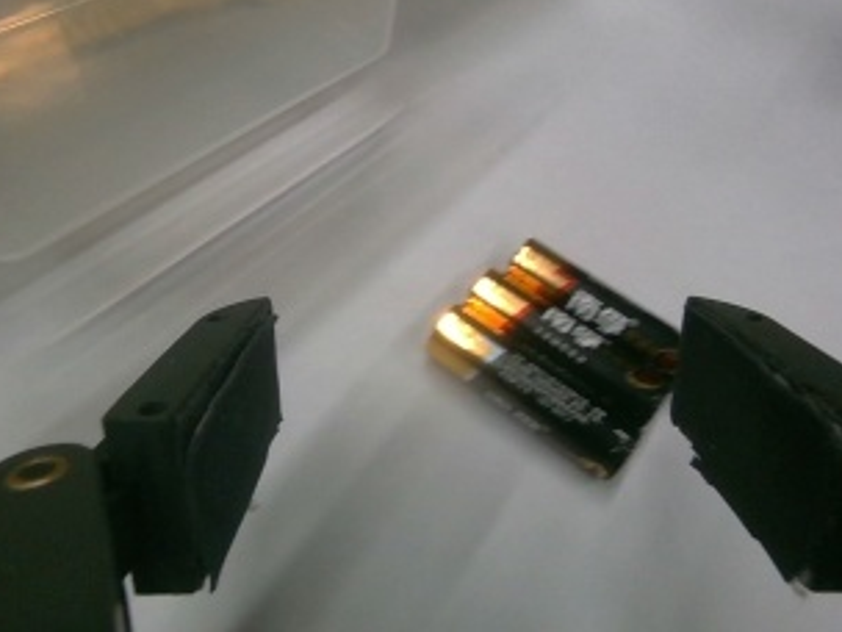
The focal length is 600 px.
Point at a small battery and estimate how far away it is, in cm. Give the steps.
Position in the image: (472, 347)
Edge pixels: (441, 316), (626, 453)
Apparent span = √((626 - 441)² + (453 - 316)²) = 230 px
Real span ≈ 5.0 cm
Depth = focal length × real span / apparent span = 600 × 5.0 / 230 = 13.0 cm
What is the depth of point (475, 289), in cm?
14.5
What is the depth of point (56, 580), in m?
0.050
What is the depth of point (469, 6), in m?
0.233
